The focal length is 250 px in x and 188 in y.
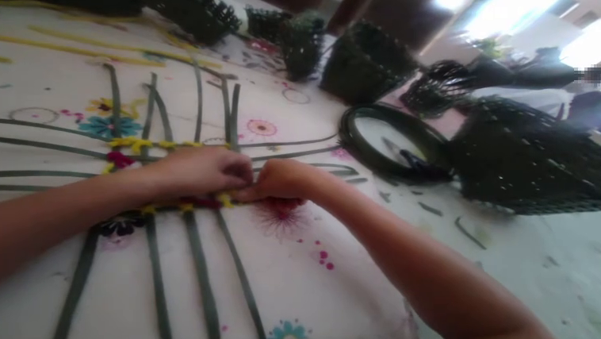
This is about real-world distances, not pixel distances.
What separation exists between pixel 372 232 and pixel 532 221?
572 mm

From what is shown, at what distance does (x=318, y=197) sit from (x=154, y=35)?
57.3cm

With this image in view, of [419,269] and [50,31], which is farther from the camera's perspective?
[50,31]

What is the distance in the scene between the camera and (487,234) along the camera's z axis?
1.461 feet

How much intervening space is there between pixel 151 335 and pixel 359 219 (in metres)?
0.206

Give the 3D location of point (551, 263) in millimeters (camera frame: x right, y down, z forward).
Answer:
(479, 236, 456)

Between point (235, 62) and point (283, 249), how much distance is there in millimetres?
540

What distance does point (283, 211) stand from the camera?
1.020ft

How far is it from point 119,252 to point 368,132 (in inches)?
19.75

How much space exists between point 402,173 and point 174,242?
40.2 cm

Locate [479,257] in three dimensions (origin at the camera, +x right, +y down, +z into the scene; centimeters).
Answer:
(29.5, 19.1, 39.8)

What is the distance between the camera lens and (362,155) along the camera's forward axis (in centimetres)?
46.0

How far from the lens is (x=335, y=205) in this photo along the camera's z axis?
0.239 m

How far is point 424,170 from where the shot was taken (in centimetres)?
49.0

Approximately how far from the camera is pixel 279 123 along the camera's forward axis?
44.9 centimetres

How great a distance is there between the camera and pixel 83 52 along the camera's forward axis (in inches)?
15.69

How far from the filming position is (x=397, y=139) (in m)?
0.566

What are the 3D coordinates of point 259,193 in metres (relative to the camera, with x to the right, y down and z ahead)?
(-0.048, 0.037, 0.298)

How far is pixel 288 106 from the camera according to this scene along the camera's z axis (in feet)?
1.656
